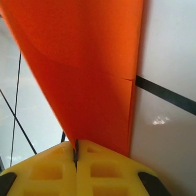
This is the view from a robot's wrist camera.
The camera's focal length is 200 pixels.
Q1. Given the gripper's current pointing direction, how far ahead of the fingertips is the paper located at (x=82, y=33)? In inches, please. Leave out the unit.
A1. 0.4

